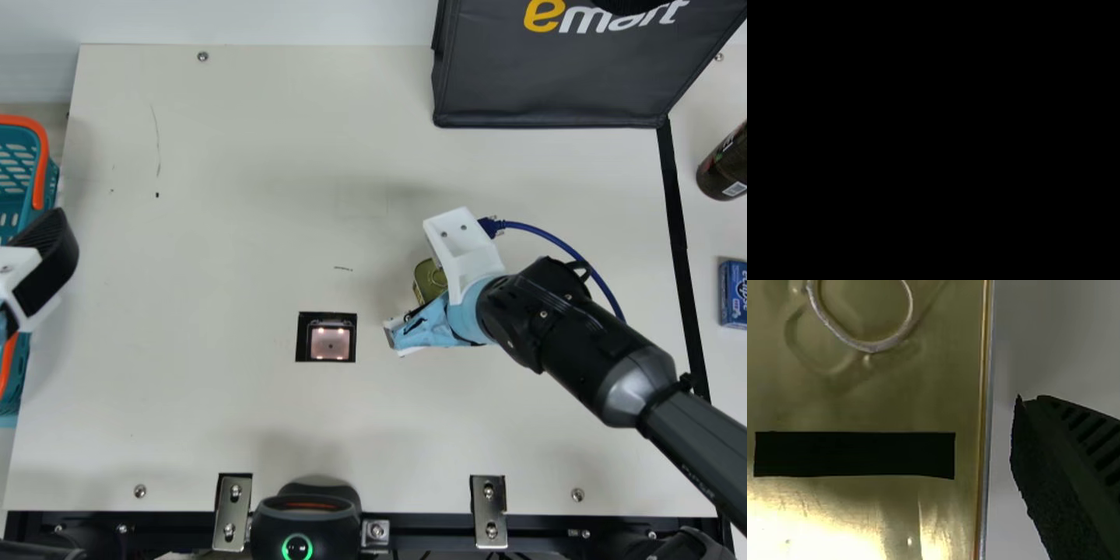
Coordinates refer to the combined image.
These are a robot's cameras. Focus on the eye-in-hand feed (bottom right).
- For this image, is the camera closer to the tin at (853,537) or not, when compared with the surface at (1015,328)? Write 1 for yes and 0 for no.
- 1
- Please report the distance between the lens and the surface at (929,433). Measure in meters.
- 0.111 m
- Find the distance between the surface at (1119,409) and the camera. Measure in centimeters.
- 16.3 cm
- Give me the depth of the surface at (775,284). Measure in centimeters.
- 10.1 cm
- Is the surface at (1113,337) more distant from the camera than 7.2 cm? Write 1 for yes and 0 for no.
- 1
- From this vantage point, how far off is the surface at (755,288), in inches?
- 4.0 in
